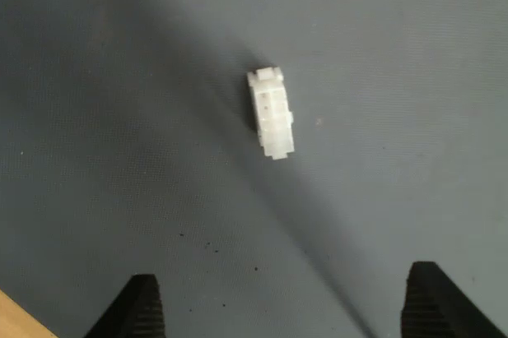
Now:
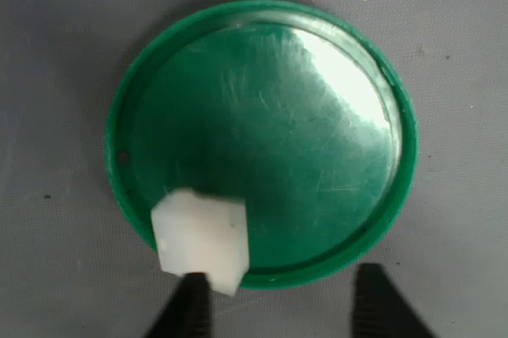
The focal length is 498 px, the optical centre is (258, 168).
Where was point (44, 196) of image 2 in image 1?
out of view
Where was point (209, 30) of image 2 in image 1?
out of view
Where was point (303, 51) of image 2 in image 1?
out of view
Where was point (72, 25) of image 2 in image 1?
out of view
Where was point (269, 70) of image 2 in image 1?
out of view
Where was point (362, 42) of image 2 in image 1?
out of view
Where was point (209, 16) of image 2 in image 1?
out of view
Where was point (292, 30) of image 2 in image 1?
out of view
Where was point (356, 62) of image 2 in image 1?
out of view
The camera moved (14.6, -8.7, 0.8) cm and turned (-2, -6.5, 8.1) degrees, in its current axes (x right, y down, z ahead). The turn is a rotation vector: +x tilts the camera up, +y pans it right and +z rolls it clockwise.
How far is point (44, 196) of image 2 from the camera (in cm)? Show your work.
In image 1: out of view, so can't triangulate
Depth by eye ≈ 15.3 cm
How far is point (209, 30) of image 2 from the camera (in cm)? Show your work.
In image 1: out of view, so can't triangulate
Depth by eye ≈ 13.0 cm
